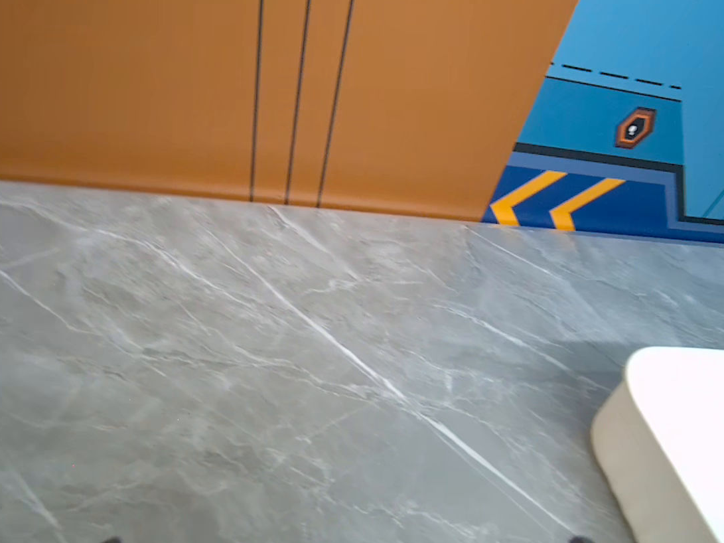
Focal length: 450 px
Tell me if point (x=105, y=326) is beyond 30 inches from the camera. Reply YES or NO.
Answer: NO
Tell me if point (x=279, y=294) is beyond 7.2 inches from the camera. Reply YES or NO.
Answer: YES
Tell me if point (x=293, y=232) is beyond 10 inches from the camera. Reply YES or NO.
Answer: YES
